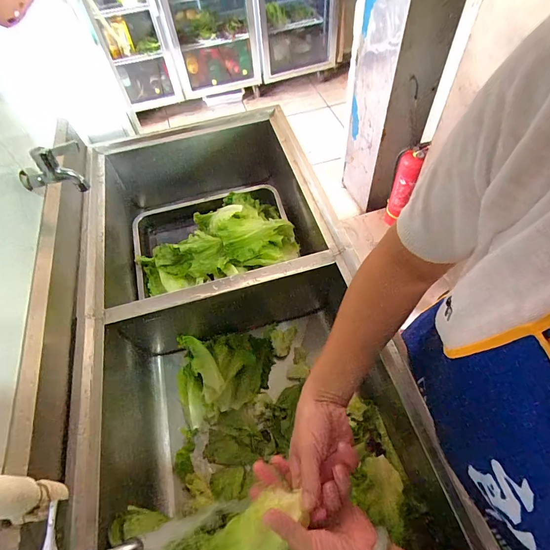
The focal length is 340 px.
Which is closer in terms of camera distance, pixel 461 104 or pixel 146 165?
pixel 146 165

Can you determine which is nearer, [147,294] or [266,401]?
[266,401]

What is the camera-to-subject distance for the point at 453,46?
3.886ft

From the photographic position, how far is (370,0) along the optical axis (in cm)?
145.7

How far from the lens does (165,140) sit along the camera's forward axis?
2.852 feet

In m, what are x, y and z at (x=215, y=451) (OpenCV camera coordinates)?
(-0.113, 0.335, 0.643)

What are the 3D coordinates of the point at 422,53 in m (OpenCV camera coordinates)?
(0.583, -0.873, 1.338)

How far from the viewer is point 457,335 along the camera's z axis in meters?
0.284

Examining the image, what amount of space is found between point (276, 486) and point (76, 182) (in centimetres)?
56.6

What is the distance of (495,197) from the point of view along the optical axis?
24.4 centimetres

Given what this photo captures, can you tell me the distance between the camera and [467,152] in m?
0.265

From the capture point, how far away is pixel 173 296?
0.590 metres

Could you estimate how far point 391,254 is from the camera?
0.431 meters

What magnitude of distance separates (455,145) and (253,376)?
543 millimetres

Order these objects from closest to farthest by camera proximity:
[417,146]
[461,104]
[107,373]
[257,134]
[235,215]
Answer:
1. [107,373]
2. [235,215]
3. [257,134]
4. [461,104]
5. [417,146]

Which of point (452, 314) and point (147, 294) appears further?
point (147, 294)

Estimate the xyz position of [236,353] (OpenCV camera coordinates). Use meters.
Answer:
(-0.075, 0.154, 0.664)

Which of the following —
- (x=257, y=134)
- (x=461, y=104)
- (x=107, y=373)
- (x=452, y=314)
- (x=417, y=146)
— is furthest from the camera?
(x=417, y=146)

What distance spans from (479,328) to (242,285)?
1.327ft

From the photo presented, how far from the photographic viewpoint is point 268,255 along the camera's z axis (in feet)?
2.513

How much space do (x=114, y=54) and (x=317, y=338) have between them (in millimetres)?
2215

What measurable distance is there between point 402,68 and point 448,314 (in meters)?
1.400

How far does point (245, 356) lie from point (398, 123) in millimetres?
1391
